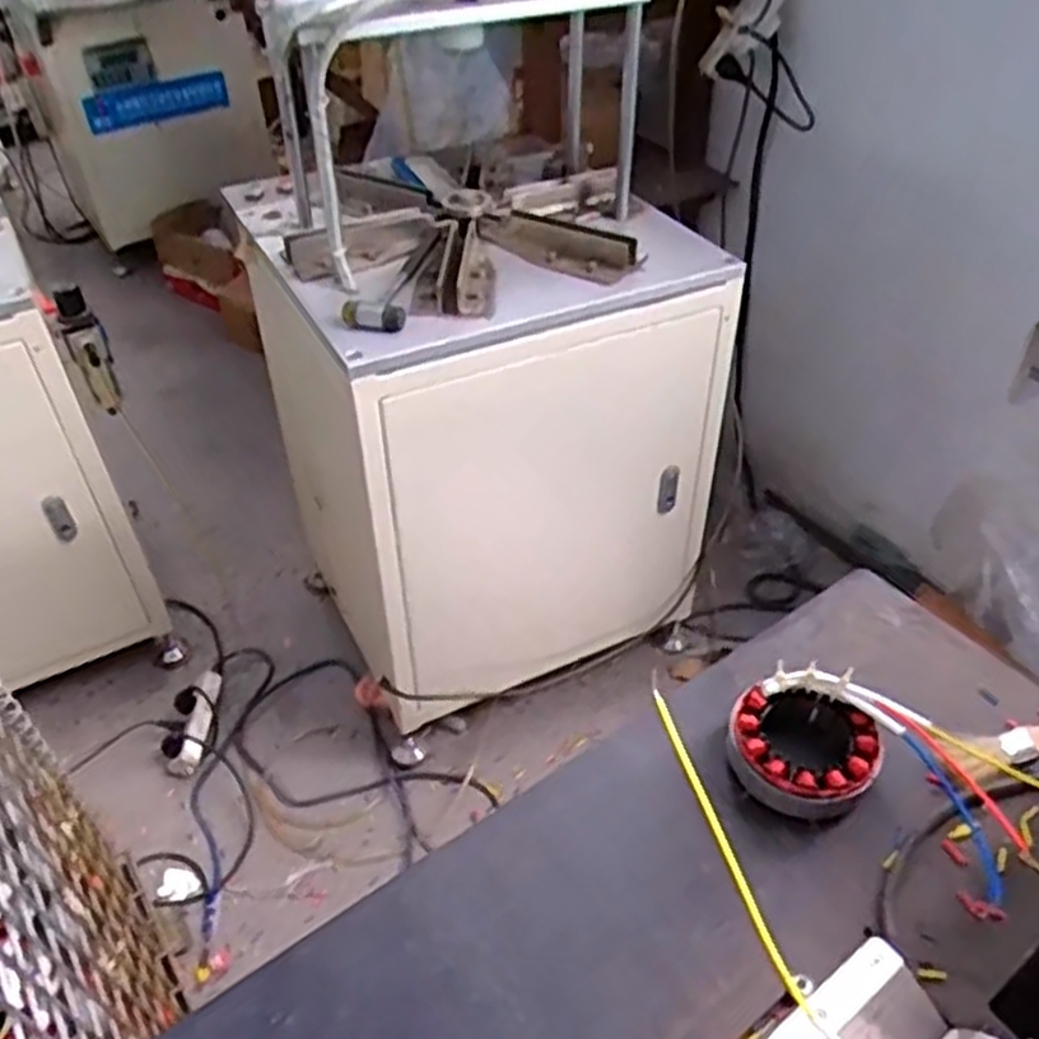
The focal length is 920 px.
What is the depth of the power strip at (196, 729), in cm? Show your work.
Endpoints: (208, 669), (178, 777)
Actual size ≈ 18.9 cm
Size in the image = √((208 - 178)² + (777 - 669)²) = 112 px
Distance = focal length · actual size / size in the image = 920 · 18.9 / 112 = 155.2 cm
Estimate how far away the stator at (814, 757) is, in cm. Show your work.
Endpoints: (727, 722), (878, 775)
Actual size ≈ 9.8 cm
Size in the image = √((878 - 727)² + (775 - 722)²) = 160 px
Distance = focal length · actual size / size in the image = 920 · 9.8 / 160 = 56.4 cm
